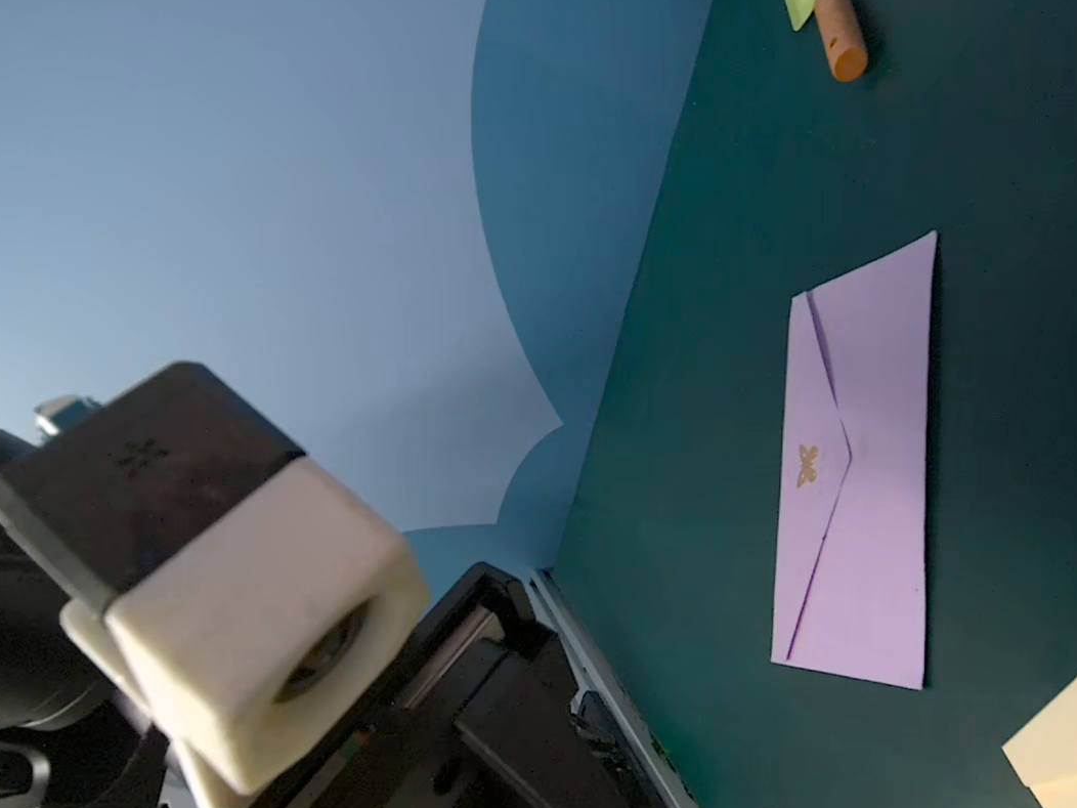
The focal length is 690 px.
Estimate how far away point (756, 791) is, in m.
0.405
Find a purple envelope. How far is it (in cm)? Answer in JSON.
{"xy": [851, 609], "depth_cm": 36.7}
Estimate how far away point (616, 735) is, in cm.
53.9
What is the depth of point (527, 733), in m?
0.156
